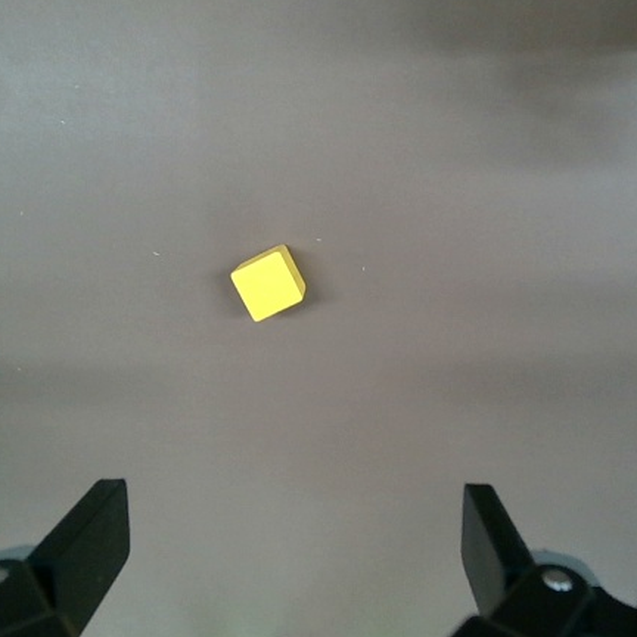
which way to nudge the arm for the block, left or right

left

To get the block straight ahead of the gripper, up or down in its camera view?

up

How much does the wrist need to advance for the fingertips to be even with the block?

34 cm

